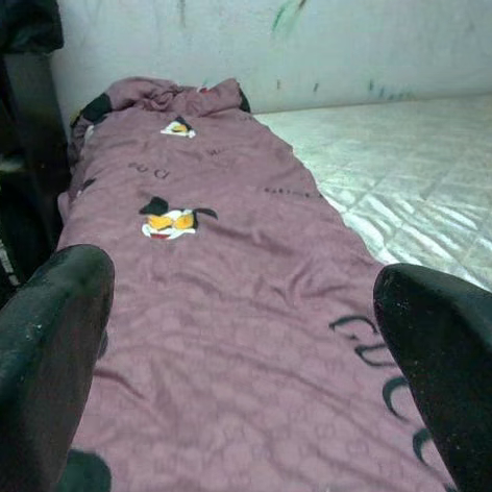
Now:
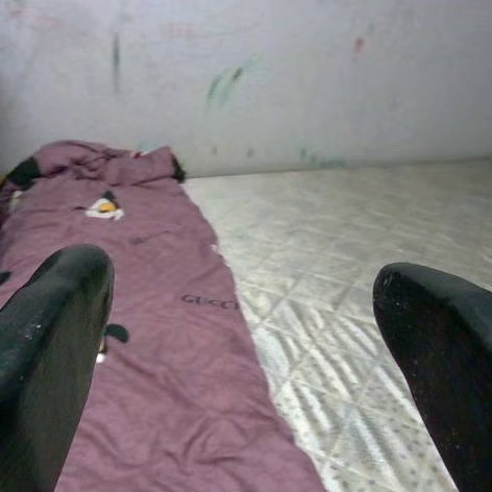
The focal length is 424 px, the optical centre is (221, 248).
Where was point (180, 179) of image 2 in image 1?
[247, 111]
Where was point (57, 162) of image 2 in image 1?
[128, 95]
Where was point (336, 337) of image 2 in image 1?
[429, 218]
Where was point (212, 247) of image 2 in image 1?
[288, 153]
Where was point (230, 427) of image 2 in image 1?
[335, 269]
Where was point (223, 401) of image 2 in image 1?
[323, 253]
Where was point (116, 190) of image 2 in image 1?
[186, 116]
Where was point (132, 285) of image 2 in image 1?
[214, 182]
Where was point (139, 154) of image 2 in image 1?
[205, 89]
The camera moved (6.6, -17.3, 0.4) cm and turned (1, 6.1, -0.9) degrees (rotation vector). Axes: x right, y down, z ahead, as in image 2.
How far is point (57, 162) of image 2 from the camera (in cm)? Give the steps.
In image 1: (128, 95)
Lens distortion: small
Corrected for the turn = (128, 95) rotated by (-1, -6.1, 0.9) degrees = (83, 97)
Disparity in y = 97 − 162 = -65 px
Pixels from centre = 97 − 248 = -151 px
Depth = (focal length × move down − pixels from centre × move ahead) / disparity = (424 × (-17.3) − (-151) × 0.4) / (-65) = (-7335.2 − (-60.4)) / (-65) = -7274.8 / (-65) = 111.9 cm
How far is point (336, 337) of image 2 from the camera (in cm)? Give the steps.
In image 1: (429, 218)
Lens distortion: small
Corrected for the turn = (429, 218) rotated by (-1, -6.1, 0.9) degrees = (376, 229)
Disparity in y = 229 − 337 = -108 px
Pixels from centre = 229 − 248 = -19 px
Depth = (focal length × move down − pixels from centre × move ahead) / disparity = (424 × (-17.3) − (-19) × 0.4) / (-108) = (-7335.2 − (-7.6)) / (-108) = -7327.6 / (-108) = 67.8 cm
